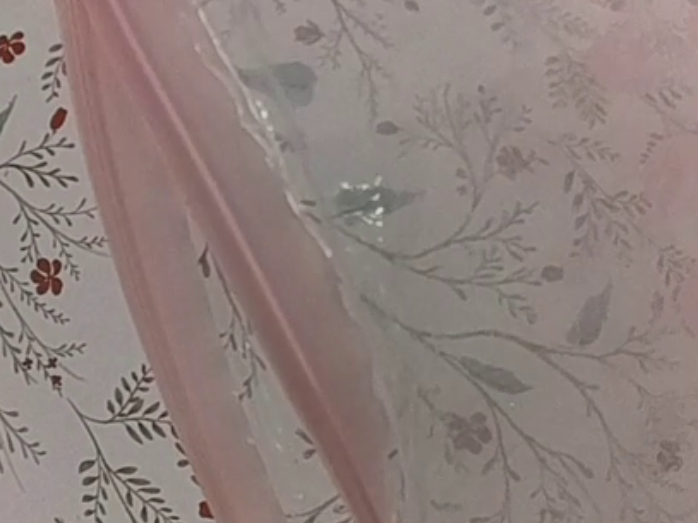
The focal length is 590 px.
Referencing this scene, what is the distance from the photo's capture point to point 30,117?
20.6 cm

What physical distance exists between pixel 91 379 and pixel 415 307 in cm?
11.8

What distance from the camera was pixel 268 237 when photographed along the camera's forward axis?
0.188 meters

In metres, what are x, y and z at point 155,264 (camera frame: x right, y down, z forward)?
(-0.063, 0.001, 0.182)

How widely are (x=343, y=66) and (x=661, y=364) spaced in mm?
176

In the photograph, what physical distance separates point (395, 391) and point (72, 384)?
0.114 metres

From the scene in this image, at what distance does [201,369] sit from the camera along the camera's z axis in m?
0.177

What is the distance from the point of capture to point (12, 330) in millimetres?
189

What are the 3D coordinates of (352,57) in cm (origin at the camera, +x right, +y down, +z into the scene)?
(0.1, -8.2, 22.5)

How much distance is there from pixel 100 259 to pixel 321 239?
8.1 cm

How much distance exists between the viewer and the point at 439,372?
203mm

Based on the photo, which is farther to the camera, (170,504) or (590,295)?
(590,295)

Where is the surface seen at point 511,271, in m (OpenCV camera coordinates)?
(0.061, 0.004, 0.213)

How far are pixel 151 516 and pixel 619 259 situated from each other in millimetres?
203

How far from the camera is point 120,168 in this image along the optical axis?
0.188 meters

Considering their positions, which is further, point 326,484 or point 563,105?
point 563,105

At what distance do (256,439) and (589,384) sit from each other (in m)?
0.126

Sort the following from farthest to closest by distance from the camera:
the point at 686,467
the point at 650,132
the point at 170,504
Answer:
the point at 650,132, the point at 686,467, the point at 170,504

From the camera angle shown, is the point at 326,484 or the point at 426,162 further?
the point at 426,162

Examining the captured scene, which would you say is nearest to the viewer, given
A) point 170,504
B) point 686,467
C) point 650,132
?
point 170,504

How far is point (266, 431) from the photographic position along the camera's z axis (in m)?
0.181

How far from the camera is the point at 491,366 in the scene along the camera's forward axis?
0.673ft

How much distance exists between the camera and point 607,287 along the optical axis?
0.217 metres
